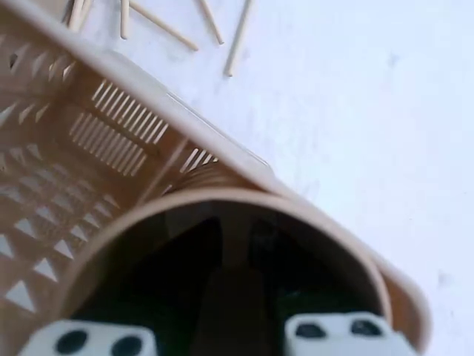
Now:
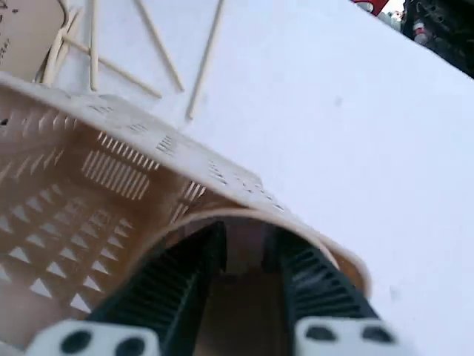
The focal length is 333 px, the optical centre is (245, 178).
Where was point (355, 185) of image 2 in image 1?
[438, 141]
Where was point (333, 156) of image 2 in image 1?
[416, 104]
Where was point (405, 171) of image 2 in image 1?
out of view
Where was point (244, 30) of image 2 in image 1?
out of view
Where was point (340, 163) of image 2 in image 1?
[423, 114]
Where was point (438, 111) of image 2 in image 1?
out of view
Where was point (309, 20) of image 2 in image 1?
out of view
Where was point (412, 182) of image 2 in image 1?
out of view
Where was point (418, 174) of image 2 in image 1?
out of view
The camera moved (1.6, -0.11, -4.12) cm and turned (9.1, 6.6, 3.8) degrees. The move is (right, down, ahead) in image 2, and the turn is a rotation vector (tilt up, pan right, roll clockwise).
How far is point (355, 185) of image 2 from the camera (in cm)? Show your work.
Same point in image 1: (438, 141)
Lens distortion: small
Without the rotation = (438, 141) rotated by (-9.1, -6.6, -3.8) degrees = (388, 184)
Shift in x = 388 − 355 = 33 px
Pixels from centre = 388 − 245 = 143 px
Depth = (focal length × move right − pixels from centre × move ahead) ÷ shift = (333 × 1.6 − 143 × (-4.12)) ÷ 33 = (532.8 − (-589.16)) ÷ 33 = 1121.96 ÷ 33 = 34.0 cm
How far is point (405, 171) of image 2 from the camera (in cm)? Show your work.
Same point in image 1: out of view, so can't triangulate
Estimated depth ≈ 37.9 cm
